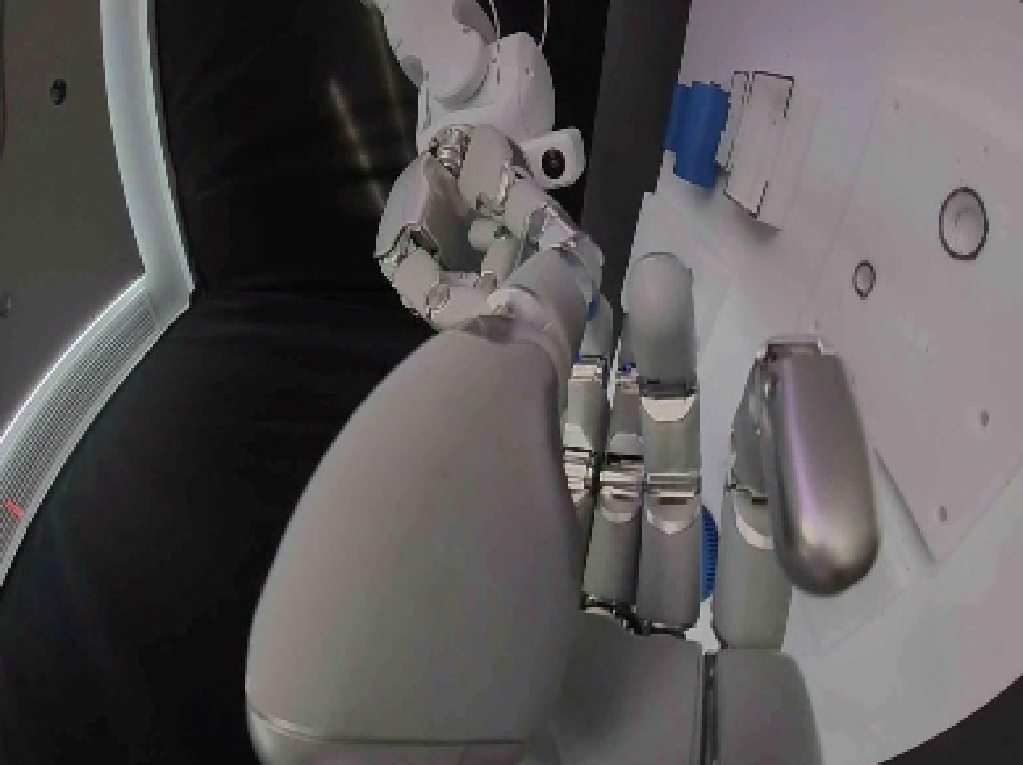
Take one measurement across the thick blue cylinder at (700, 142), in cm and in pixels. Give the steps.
Real size ≈ 6.0 cm
Endpoints: (693, 182), (711, 84)
Size in the image = √((711 − 693)² + (182 − 84)²) = 100 px
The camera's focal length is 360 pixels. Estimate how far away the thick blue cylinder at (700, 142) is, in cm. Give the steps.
Distance from the camera = focal length × real size ÷ size in the image = 360 × 6.0 ÷ 100 = 21.6 cm
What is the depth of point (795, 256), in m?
0.153
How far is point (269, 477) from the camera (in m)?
0.794
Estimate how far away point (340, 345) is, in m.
1.109
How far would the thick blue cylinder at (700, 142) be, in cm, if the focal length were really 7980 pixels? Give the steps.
Distance from the camera = focal length × real size ÷ size in the image = 7980 × 6.0 ÷ 100 = 478.8 cm
